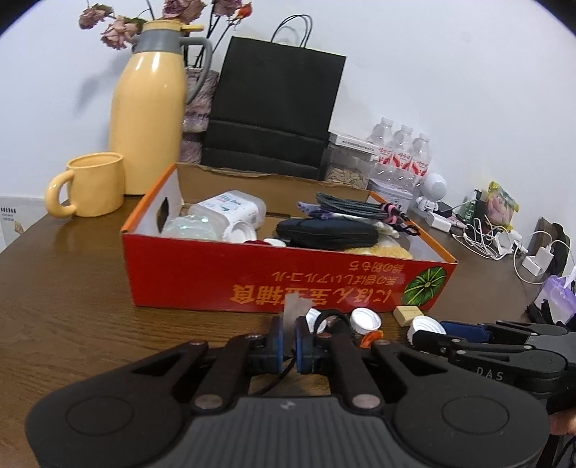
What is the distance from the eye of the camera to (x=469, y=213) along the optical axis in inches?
28.32

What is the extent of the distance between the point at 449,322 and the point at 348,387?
225 millimetres

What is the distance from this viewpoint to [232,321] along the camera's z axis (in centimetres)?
21.7

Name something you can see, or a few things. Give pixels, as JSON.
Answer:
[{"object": "pale translucent scrap", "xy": [295, 306]}]

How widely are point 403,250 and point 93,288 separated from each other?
1.059 feet

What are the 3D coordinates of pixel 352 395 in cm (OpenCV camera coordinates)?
(1.6, 3.5, 6.2)

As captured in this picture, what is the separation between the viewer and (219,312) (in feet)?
0.726

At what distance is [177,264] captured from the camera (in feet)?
0.605

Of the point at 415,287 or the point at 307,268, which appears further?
the point at 415,287

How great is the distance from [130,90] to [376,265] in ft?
1.404

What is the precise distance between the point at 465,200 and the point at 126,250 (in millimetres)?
933

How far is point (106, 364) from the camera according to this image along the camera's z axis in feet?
0.481

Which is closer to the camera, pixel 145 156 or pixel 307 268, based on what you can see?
pixel 307 268

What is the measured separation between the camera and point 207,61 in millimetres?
333

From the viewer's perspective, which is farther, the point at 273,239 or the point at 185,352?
the point at 273,239

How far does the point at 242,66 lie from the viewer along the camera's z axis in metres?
0.440

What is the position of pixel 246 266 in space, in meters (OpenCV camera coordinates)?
(-0.031, 0.005, 0.197)

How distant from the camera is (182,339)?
189 millimetres
